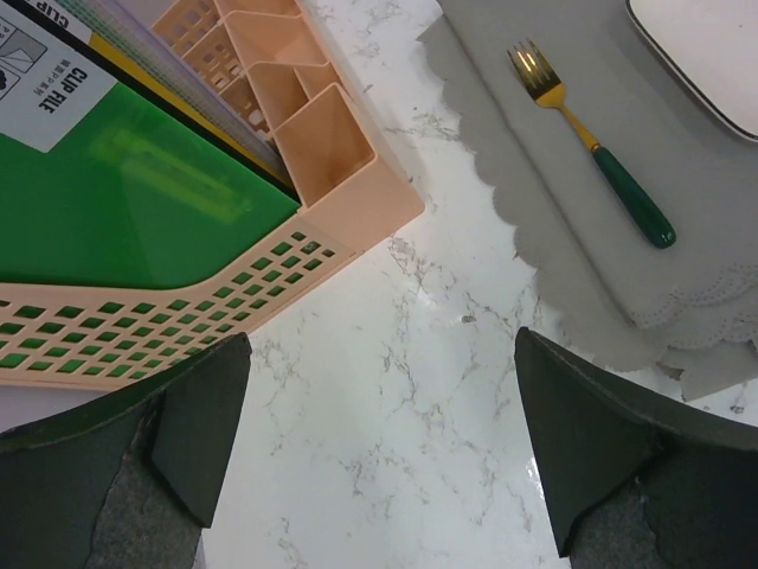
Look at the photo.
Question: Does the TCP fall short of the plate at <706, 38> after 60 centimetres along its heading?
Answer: no

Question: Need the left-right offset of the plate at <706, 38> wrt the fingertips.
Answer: right: 0.207 metres

